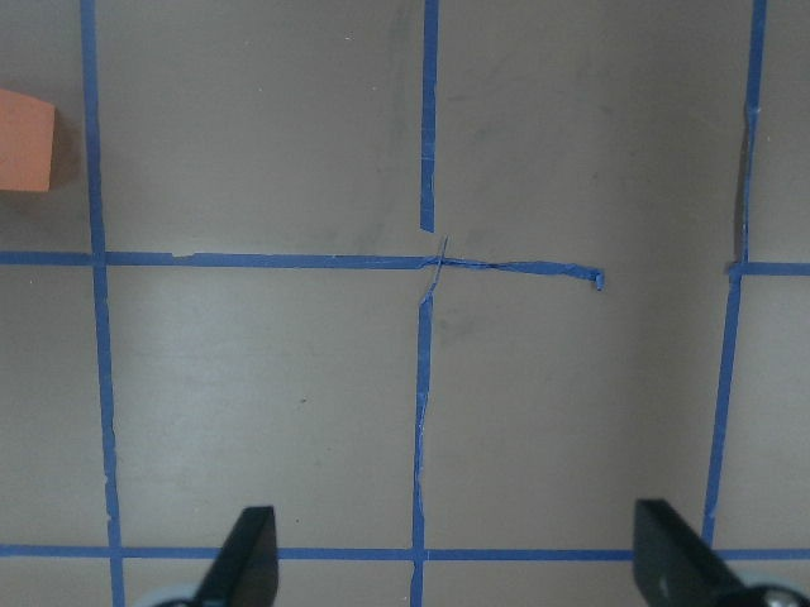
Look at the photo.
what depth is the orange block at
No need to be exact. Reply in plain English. The depth of the orange block is 39 centimeters.
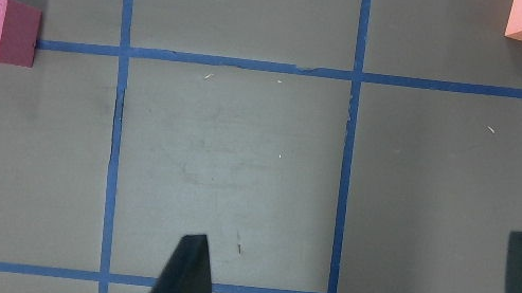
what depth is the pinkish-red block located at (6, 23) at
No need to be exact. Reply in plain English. The depth of the pinkish-red block located at (6, 23) is 45 centimeters.
